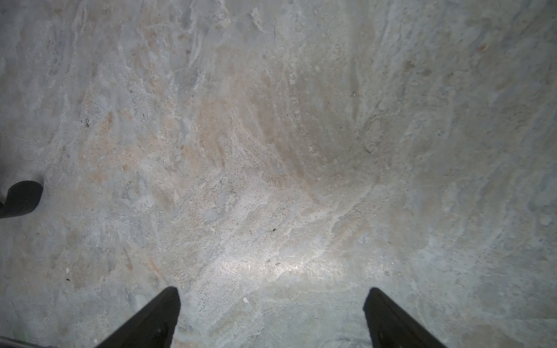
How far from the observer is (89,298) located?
0.302 m

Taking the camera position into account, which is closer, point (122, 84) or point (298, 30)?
point (298, 30)

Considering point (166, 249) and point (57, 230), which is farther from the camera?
point (57, 230)

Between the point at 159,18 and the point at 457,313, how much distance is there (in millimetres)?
399

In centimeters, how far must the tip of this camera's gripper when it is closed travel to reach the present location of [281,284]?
11.9

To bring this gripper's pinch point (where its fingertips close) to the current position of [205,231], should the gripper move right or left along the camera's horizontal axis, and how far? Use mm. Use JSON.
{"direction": "left", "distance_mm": 76}

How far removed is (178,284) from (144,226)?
83 mm

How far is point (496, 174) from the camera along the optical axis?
0.476 feet

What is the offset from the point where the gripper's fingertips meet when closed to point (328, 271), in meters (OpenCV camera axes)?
(0.055, 0.029, 0.093)

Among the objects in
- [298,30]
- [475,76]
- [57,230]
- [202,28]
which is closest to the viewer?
[475,76]

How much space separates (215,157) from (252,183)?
0.050 metres

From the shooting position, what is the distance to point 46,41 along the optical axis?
28.9 cm

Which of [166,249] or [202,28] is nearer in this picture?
[202,28]

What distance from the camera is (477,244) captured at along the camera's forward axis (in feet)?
0.500

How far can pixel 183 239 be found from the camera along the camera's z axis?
0.781 ft

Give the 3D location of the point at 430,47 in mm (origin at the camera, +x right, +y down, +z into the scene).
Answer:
(123, -97, 151)

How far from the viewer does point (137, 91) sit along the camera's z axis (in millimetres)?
242

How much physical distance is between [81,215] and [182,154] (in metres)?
0.209

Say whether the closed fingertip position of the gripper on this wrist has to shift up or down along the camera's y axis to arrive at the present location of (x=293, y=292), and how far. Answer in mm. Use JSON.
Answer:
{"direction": "down", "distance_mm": 55}

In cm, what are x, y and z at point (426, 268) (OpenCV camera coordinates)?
(13.0, 6.7, 16.4)

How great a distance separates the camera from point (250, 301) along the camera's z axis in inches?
8.53

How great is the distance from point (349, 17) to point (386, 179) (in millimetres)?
132

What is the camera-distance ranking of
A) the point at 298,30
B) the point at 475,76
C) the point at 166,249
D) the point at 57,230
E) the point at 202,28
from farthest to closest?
the point at 57,230 → the point at 166,249 → the point at 202,28 → the point at 298,30 → the point at 475,76

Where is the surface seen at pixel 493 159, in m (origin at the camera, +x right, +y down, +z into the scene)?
(0.165, -0.016, 0.145)

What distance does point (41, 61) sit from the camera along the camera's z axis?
0.297 meters

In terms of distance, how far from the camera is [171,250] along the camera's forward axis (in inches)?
9.66
